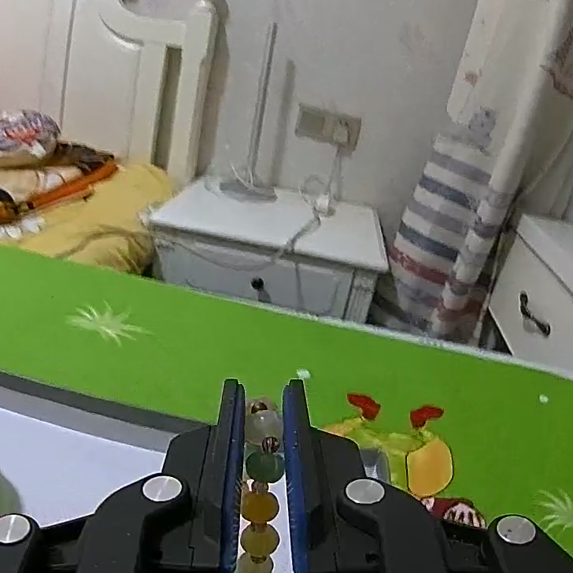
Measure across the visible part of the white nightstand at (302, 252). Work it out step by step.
True span ~ 52.1 cm
Opposite edges: (150, 222), (387, 269)
Span in pixels = sqrt((387 - 150)**2 + (269 - 222)**2) = 242 px
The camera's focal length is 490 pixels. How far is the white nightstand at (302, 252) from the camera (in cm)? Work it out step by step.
Depth = focal length * true span / span in pixels = 490 * 52.1 / 242 = 105.5 cm
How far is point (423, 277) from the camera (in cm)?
102.3
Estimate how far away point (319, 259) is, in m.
1.01
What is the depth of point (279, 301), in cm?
105.9
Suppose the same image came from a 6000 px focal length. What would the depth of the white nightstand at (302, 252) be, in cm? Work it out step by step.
Depth = focal length * true span / span in pixels = 6000 * 52.1 / 242 = 1291.7 cm
